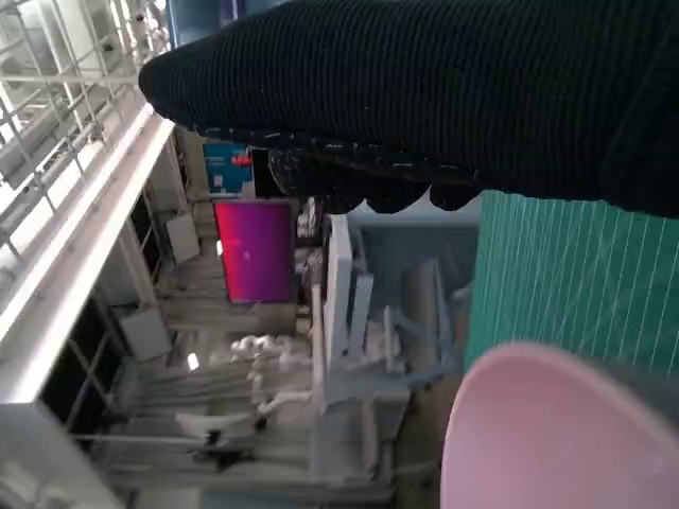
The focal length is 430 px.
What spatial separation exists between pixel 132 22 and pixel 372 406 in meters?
4.41

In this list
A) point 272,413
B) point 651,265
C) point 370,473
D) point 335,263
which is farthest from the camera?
point 272,413

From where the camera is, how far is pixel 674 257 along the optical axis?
19.9 centimetres

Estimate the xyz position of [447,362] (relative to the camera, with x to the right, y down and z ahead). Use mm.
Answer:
(344, 344, 1344)

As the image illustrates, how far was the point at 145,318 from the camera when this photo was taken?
13.338 feet

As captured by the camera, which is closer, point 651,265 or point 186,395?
point 651,265

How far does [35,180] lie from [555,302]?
3947 mm

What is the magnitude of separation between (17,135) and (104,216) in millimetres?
911

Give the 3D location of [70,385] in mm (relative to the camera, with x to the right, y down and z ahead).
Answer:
(-2224, 1101, 3524)

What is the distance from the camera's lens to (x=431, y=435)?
277.5 cm

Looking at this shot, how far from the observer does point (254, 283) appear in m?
2.01

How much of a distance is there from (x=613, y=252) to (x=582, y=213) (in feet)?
0.10

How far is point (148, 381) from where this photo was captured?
14.921ft

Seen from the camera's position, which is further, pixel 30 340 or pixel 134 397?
pixel 134 397

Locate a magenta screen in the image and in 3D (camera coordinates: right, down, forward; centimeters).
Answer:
[255, 249], at (-36.9, -1.5, 189.8)

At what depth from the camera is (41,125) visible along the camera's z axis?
3.44m

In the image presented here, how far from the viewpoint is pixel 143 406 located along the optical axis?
14.242 feet

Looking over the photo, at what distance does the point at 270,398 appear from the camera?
13.916 feet
